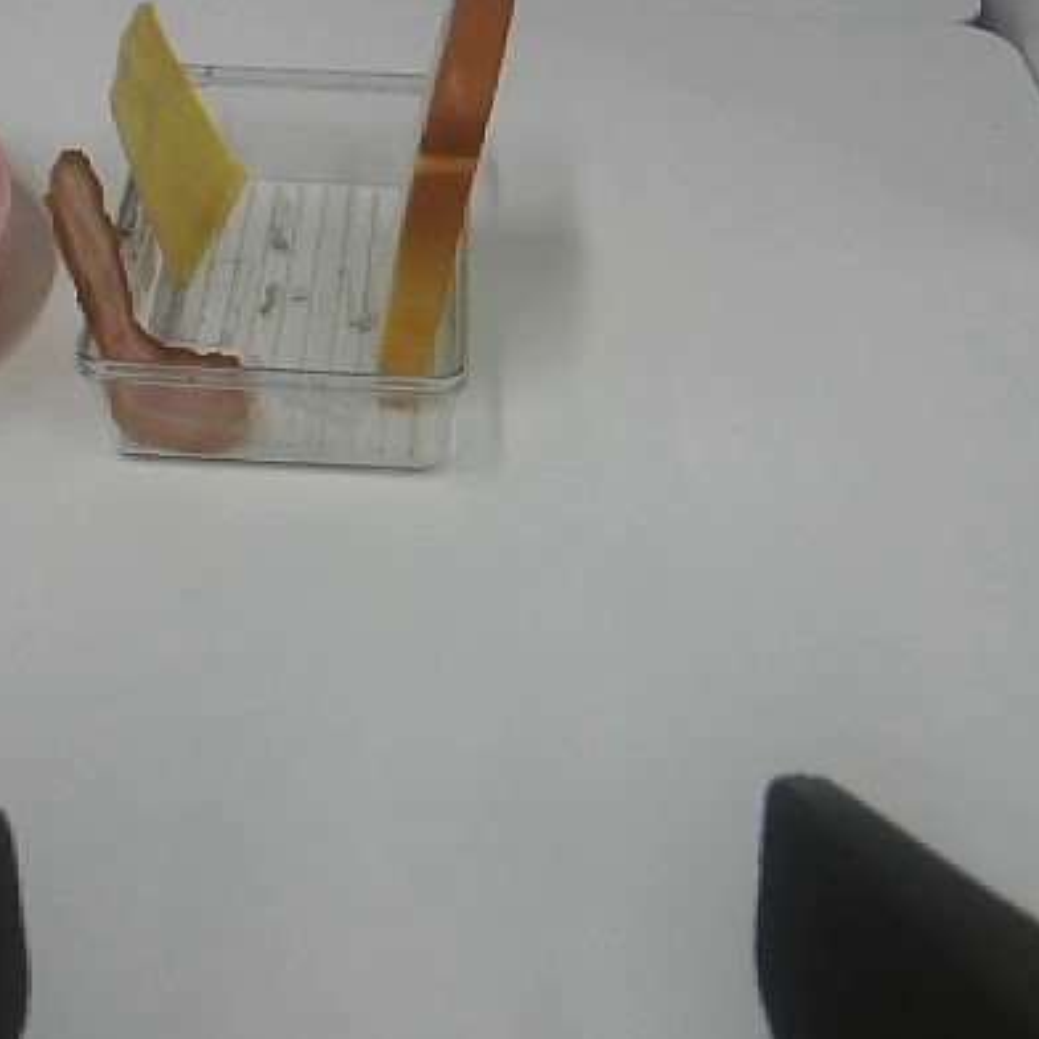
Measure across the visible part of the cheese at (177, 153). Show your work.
Physical size ~ 8.8 cm
Opposite edges: (125, 31), (214, 238)
Size in the image = sqrt((214 - 125)**2 + (238 - 31)**2) = 225 px
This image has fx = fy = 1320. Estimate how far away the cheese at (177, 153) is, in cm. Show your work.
Depth = focal length * physical size / size in the image = 1320 * 8.8 / 225 = 51.6 cm
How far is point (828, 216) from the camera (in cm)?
57.2
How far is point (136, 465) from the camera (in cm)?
47.7
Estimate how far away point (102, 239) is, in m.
0.450
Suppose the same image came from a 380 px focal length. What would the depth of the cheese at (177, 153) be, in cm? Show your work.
Depth = focal length * physical size / size in the image = 380 * 8.8 / 225 = 14.9 cm
